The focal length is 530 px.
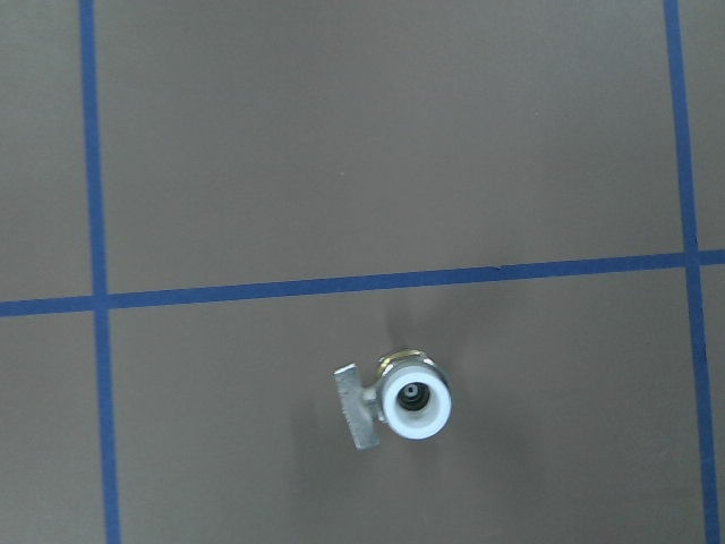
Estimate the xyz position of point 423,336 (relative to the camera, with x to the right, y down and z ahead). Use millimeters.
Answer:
(44, 44, 377)

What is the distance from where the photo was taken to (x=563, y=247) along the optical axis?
1.255ft

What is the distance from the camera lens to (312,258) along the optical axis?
37.7 centimetres

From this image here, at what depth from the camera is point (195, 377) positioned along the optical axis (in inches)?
14.65

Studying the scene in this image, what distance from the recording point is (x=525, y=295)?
1.248 ft

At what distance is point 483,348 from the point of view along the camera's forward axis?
378 millimetres

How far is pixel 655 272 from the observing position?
0.38 metres

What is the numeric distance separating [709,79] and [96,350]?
489mm

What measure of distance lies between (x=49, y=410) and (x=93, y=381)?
0.04 m

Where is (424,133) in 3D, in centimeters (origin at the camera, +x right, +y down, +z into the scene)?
(4.5, -10.2, 38.2)

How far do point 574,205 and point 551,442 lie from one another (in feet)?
0.56

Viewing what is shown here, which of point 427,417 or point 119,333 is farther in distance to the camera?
point 119,333

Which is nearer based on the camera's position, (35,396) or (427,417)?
(427,417)

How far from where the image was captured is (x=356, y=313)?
0.38 metres

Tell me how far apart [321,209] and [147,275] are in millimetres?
132

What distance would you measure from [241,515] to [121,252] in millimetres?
204

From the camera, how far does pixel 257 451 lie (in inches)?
14.64

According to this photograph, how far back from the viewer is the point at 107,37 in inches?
14.88

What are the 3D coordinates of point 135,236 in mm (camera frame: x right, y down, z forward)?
(-161, -27, 374)

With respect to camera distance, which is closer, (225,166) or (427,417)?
(427,417)

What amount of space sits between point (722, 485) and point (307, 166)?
0.38 m
